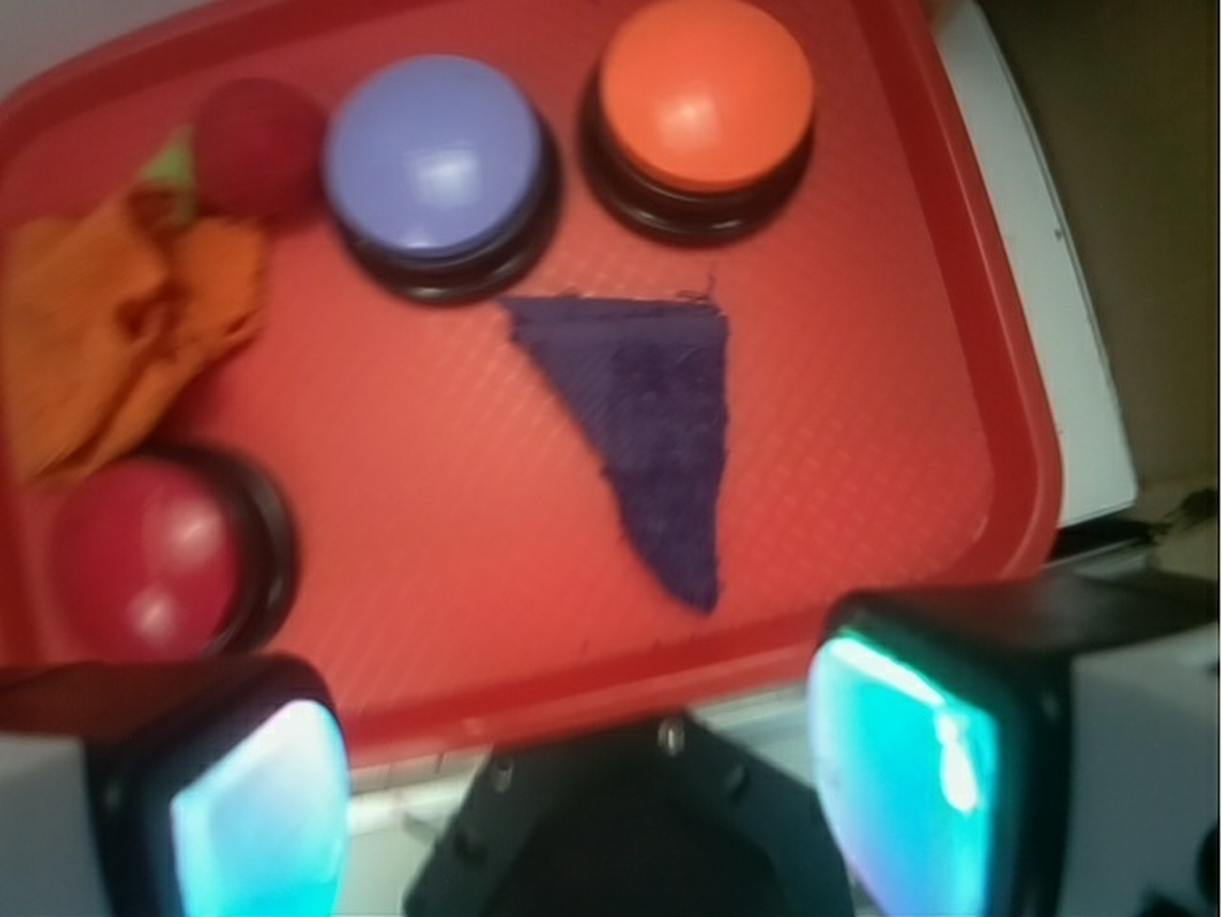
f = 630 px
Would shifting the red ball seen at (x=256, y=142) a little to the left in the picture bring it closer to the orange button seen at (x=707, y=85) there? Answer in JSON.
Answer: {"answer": "no"}
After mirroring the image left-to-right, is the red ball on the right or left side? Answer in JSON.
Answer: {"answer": "right"}
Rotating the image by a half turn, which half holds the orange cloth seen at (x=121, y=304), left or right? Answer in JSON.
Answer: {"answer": "right"}
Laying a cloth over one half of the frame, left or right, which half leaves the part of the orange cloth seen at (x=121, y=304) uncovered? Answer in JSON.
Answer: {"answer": "right"}
